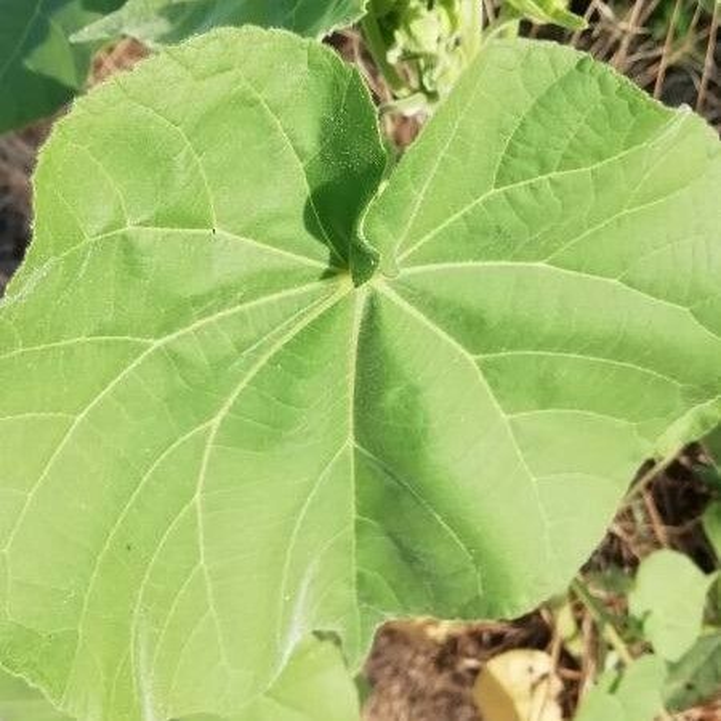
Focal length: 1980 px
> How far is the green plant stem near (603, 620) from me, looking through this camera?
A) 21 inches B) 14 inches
A) 21 inches
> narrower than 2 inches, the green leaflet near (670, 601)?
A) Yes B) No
A) Yes
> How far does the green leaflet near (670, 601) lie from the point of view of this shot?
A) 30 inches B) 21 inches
B) 21 inches
